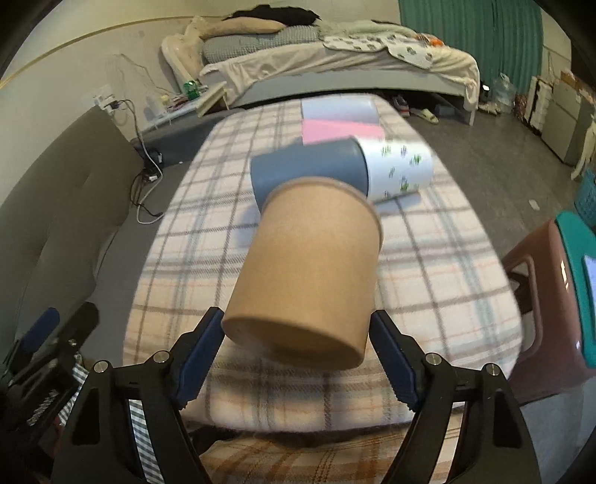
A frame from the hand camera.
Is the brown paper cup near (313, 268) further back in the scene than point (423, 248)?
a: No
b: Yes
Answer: a: No
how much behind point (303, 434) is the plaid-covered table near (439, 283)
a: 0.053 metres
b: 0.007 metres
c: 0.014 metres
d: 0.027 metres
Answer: d: 0.027 metres
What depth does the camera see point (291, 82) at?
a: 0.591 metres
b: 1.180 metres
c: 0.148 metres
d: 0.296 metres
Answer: b: 1.180 metres
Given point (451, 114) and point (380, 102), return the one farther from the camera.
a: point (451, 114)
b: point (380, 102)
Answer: a: point (451, 114)
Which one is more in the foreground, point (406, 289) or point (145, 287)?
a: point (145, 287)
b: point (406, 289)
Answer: b: point (406, 289)
